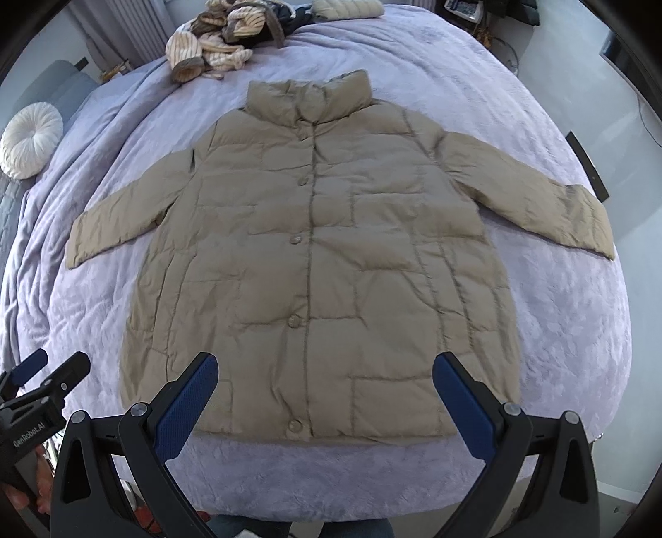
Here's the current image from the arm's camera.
What distance is point (238, 190) from the camera at?
=> Around 0.356 meters
Quick one: depth of point (328, 155)?
=> Around 0.365 meters
Which is the more distant of point (430, 142) and point (354, 266)?
=> Point (430, 142)
Compute the depth of point (214, 81) in camera coordinates.
=> Around 0.508 meters
